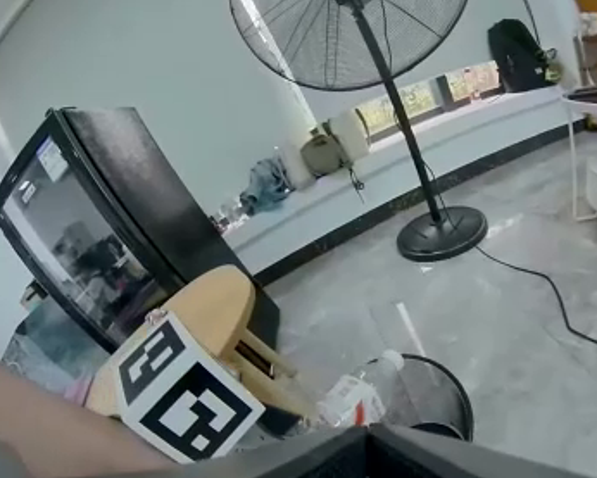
Q: Say the depth of the spot at x=194, y=132.
A: 5.1 ft.
Q: please estimate depth for the spot at x=523, y=123
A: Roughly 4.2 ft from the viewpoint.
Q: For the spot at x=316, y=152 and the spot at x=326, y=308, which is farther from the camera?
A: The spot at x=316, y=152 is further.
Q: How far is the spot at x=154, y=125 from me, looking through this camera?
A: Roughly 5.0 ft from the viewpoint.
Q: farther from camera: the spot at x=166, y=145 than the spot at x=499, y=240?
A: yes
